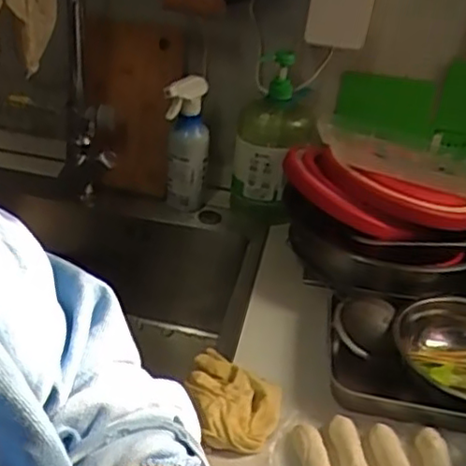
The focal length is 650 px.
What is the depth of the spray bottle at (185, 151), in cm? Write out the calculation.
Edge pixels: (186, 75), (189, 212)
True span ~ 21.7 cm
Span in pixels = sqrt((189 - 186)**2 + (212 - 75)**2) = 137 px
Depth = focal length * true span / span in pixels = 650 * 21.7 / 137 = 103.0 cm
